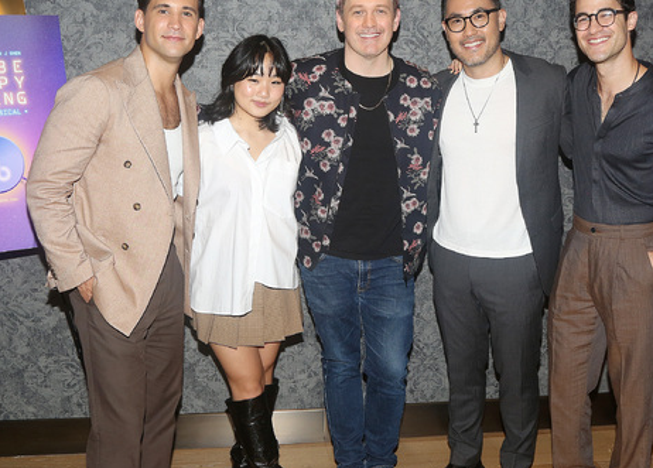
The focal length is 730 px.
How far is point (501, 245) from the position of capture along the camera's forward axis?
265 cm

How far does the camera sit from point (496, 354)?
280 centimetres

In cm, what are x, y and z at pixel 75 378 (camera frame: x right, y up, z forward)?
(-114, -66, 341)

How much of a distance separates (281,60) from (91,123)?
0.67 m

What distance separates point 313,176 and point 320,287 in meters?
0.41

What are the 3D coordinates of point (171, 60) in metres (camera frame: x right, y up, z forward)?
(-0.50, 0.57, 2.43)

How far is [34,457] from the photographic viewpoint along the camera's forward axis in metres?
3.41

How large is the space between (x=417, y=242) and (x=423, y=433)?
124cm

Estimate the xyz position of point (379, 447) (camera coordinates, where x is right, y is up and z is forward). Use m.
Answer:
(0.21, -0.84, 2.86)

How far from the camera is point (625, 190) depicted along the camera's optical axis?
8.00ft

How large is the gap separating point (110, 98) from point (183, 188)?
39 cm

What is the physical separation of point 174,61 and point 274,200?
0.56 metres

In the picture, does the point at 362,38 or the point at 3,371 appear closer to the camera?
the point at 362,38

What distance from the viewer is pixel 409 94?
2.67 meters

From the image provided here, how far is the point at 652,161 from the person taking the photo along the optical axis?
7.89 feet

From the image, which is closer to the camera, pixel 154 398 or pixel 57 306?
pixel 154 398

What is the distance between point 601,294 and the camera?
2.49 m

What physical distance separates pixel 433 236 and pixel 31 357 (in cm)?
190

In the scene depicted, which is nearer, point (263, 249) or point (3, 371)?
point (263, 249)

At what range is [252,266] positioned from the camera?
256 centimetres

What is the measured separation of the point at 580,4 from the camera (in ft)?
7.99
